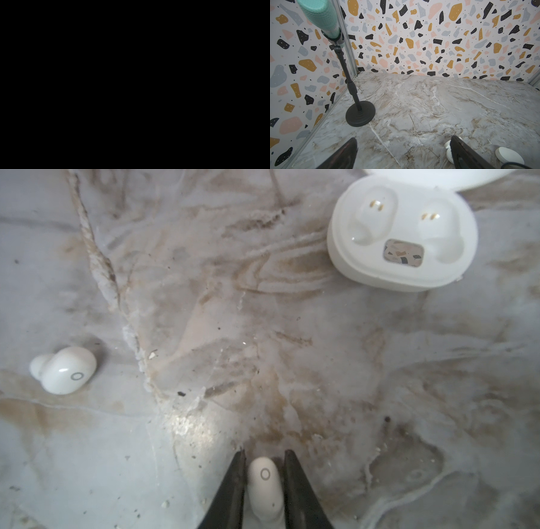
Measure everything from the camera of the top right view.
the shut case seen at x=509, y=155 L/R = right
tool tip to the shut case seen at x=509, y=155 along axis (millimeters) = 102
